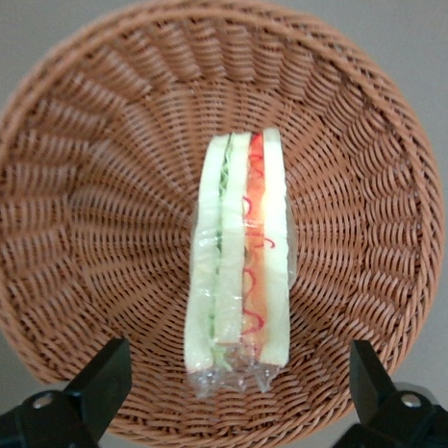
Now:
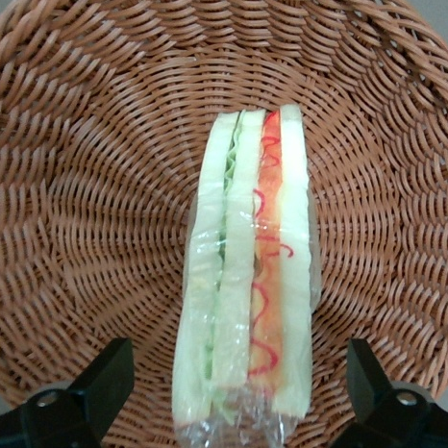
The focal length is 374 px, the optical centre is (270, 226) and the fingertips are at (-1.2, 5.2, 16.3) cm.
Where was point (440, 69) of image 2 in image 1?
[388, 100]
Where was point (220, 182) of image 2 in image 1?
[216, 191]
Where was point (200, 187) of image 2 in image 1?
[200, 196]
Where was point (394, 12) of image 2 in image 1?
[351, 57]
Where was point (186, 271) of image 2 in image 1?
[191, 260]
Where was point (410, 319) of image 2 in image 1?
[375, 303]
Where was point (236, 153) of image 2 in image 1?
[229, 168]
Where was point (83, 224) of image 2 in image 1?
[99, 230]
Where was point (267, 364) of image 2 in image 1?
[255, 326]
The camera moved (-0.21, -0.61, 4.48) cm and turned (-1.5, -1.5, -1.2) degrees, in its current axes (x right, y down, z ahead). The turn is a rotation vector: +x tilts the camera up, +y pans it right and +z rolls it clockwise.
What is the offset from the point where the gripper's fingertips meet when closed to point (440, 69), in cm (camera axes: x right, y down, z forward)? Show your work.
In image 1: (388, 100)
Lens distortion: small
Without the rotation = (388, 100) rotated by (1.5, 1.5, 1.2) degrees = (403, 90)
Disparity in x = 403 - 440 = -37 px
Pixels from centre = 403 - 270 = 133 px
Depth = (focal length * move right - pixels from centre * move ahead) / disparity = (374 * (-0.21) - 133 * 4.48) / (-37) = (-78.54 - 595.84) / (-37) = -674.38 / (-37) = 18.2 cm
Right of the camera = (x - centre x) * depth / focal length = (440 - 270) * 18.2 / 374 = 8.3 cm
Down from the camera = (y - centre y) * depth / focal length = (69 - 226) * 18.2 / 374 = -7.6 cm
From the fingertips = (right, down, depth) - fingertips = (8.3, -7.6, 18.2) - (-1.2, 5.2, 16.3) = (9.5, -12.8, 1.9) cm
Would closing now pinch that exact spot? no
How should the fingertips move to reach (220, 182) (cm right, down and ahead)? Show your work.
In image 1: (216, 191)
Lens distortion: small
Without the rotation = (216, 191) rotated by (1.5, 1.5, 1.2) degrees = (227, 180)
Disparity in x = 227 - 220 = 7 px, too small to triangulate
Depth ≈ 15.8 cm
Right of the camera = (x - centre x) * depth / focal length = (220 - 270) * 15.8 / 374 = -2.1 cm
Down from the camera = (y - centre y) * depth / focal length = (182 - 226) * 15.8 / 374 = -1.9 cm
From the fingertips = (right, down, depth) - fingertips = (-2.1, -1.9, 15.8) - (-1.2, 5.2, 16.3) = (-0.9, -7.1, -0.5) cm
Would closing now pinch that exact spot? no
